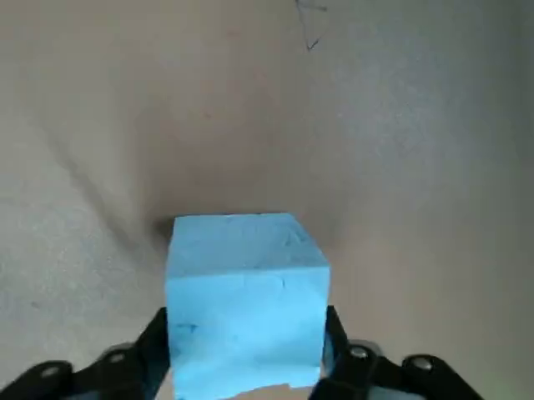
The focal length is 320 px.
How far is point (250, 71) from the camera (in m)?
0.15
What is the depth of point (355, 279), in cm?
19.9
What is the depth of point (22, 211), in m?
0.15
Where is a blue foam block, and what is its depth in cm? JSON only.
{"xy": [249, 275], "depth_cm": 11.1}
